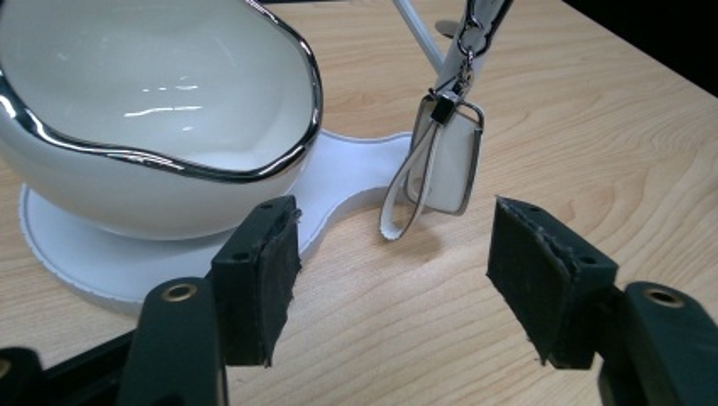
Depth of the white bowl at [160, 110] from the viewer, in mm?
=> 205
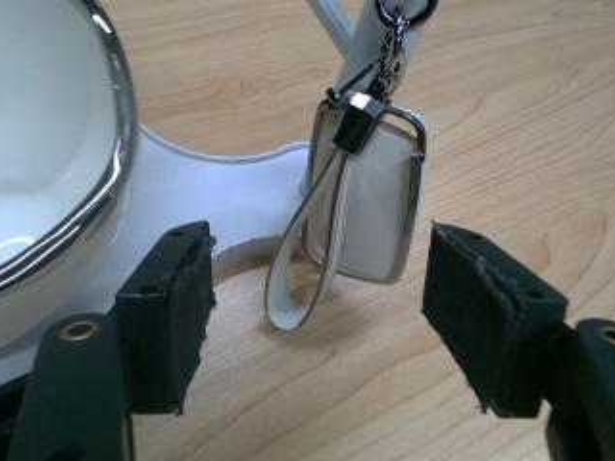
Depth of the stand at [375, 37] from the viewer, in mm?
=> 113
